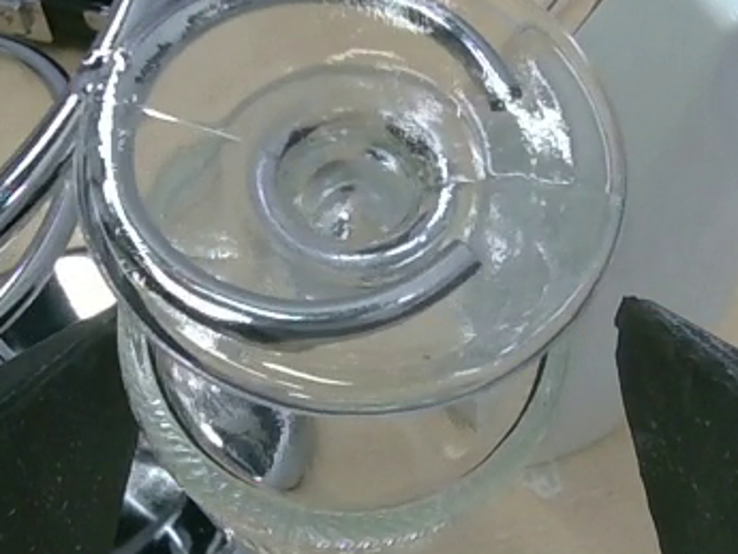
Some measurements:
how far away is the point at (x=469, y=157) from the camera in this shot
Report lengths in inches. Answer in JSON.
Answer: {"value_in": 3.7}
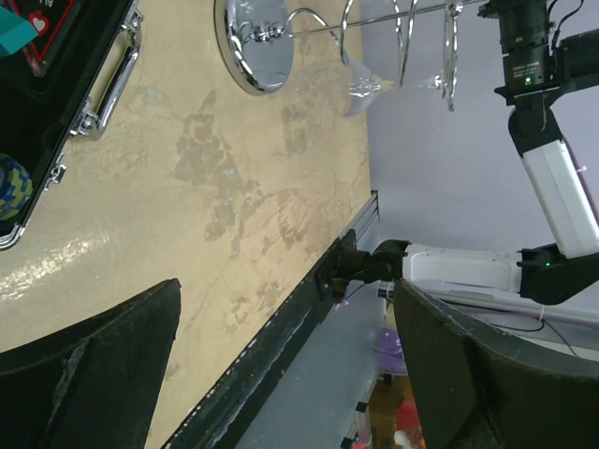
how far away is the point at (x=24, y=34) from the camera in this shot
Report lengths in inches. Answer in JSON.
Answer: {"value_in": 8.4}
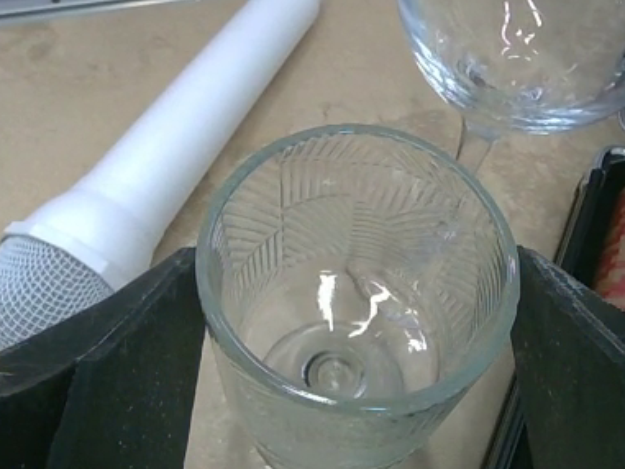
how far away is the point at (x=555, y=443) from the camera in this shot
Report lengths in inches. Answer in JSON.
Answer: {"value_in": 4.5}
